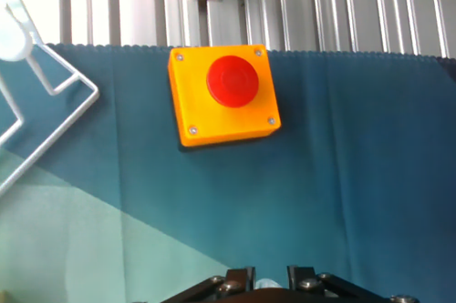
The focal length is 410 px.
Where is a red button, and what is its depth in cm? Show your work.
Pixel: (232, 77)
Endpoints: (214, 63), (251, 100)
Size in the image = sqrt((251 - 214)^2 + (100 - 63)^2) = 52 px
Real size ≈ 3.8 cm
Depth = focal length * real size / size in the image = 410 * 3.8 / 52 = 30.0 cm
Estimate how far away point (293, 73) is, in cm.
41.7
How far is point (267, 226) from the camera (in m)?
0.386
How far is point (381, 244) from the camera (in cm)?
42.0
